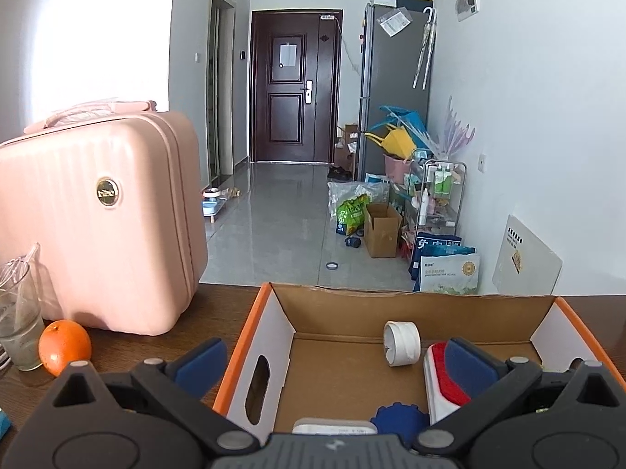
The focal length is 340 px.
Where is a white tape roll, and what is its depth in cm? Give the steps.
Location: (401, 343)
Opposite edges: (402, 321), (402, 366)
Apparent span = 366 − 321 = 45 px
Physical span ≈ 4.4 cm
Depth = focal length × physical span / apparent span = 340 × 4.4 / 45 = 33.2 cm
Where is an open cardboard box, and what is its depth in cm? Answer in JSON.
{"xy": [275, 326], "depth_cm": 31.7}
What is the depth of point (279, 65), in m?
3.855
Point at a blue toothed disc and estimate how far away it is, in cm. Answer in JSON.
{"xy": [398, 415], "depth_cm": 25.7}
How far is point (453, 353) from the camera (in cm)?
12.4
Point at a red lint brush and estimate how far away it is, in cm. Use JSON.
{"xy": [435, 385], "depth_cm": 24.7}
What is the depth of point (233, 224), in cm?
258.5
